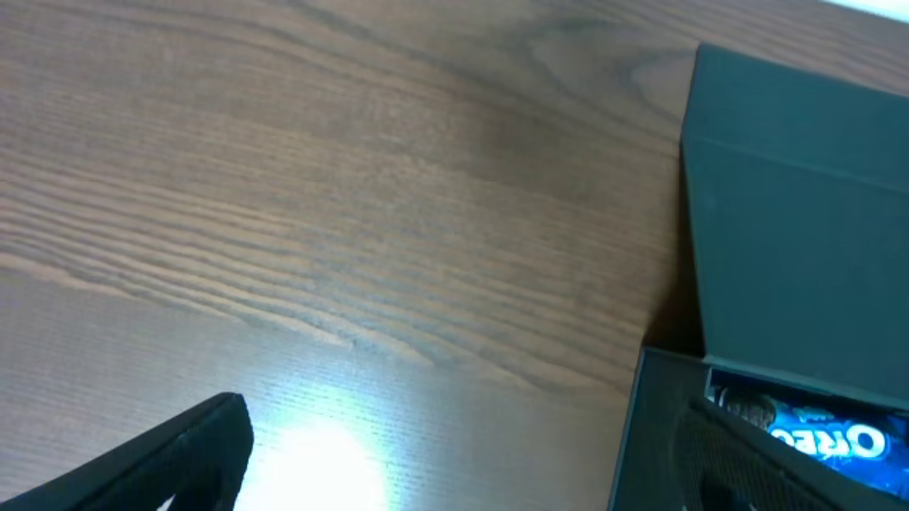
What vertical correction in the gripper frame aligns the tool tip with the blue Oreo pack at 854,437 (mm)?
It's 173 millimeters down.
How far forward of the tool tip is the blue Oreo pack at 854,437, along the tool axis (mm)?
Looks like 152 millimeters.
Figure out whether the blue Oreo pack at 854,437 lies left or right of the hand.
It's right for the blue Oreo pack at 854,437.
